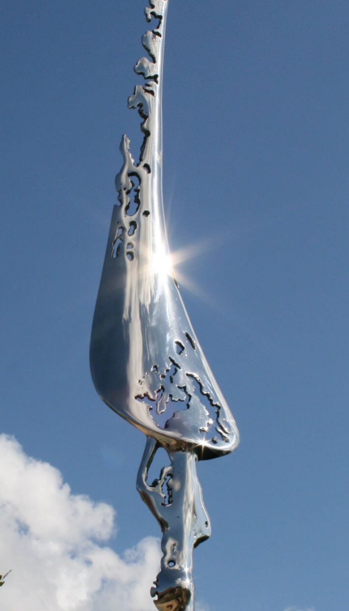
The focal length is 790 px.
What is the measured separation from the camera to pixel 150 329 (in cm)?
403

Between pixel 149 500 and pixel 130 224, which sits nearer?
pixel 149 500

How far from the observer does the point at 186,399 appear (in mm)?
3905

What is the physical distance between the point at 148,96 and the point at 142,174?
58 centimetres

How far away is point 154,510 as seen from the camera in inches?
141

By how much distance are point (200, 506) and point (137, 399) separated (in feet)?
1.89

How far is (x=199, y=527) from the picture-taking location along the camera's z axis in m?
3.57

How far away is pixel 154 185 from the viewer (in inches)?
183

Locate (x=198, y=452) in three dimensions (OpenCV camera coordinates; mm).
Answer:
(114, 712, 3815)

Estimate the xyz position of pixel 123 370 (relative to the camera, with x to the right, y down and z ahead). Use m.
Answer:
(-0.25, 0.31, 3.82)

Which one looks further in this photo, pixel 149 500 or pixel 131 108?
pixel 131 108

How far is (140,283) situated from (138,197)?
0.62m

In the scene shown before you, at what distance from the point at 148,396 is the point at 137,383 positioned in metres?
0.08

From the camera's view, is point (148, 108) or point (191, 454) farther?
point (148, 108)

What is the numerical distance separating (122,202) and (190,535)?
1939mm

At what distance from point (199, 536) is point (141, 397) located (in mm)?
701

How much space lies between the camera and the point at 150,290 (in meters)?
4.20

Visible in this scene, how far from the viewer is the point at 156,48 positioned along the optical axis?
5.12 meters

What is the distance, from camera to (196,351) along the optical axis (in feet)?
13.9

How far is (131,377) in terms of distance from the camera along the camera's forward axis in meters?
3.81

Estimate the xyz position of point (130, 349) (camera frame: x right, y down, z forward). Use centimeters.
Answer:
(-22, 21, 390)
